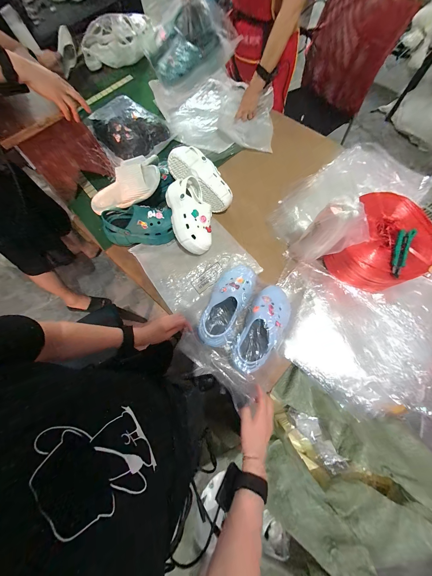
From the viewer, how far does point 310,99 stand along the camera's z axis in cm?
114.5

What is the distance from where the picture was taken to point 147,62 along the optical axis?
959mm

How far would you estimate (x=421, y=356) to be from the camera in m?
0.533

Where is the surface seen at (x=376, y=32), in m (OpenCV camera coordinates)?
(0.759, -1.209, 0.973)

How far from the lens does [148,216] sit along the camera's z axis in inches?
26.08

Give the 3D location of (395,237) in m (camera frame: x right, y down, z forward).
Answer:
(0.495, -0.138, 0.567)

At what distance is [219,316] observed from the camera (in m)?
0.567

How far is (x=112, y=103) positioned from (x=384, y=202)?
3.260ft

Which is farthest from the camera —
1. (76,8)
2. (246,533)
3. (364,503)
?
(76,8)

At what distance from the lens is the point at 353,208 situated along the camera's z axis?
1.480 feet

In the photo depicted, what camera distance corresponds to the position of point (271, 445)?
58.6 centimetres

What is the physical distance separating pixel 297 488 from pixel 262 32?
1.434m

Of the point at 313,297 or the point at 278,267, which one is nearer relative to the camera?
the point at 313,297

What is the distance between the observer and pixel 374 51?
3.281 ft

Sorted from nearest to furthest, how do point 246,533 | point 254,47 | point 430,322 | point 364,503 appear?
point 246,533, point 364,503, point 430,322, point 254,47

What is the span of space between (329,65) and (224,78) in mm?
744

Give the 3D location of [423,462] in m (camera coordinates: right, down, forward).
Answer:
(0.492, 0.414, 0.488)

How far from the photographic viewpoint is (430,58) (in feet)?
4.236

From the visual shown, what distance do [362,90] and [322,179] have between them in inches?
30.67

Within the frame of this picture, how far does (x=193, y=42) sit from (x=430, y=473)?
4.668 feet

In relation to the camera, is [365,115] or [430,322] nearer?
[430,322]

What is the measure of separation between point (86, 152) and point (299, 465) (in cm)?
114.9

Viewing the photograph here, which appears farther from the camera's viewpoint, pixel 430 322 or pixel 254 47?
pixel 254 47
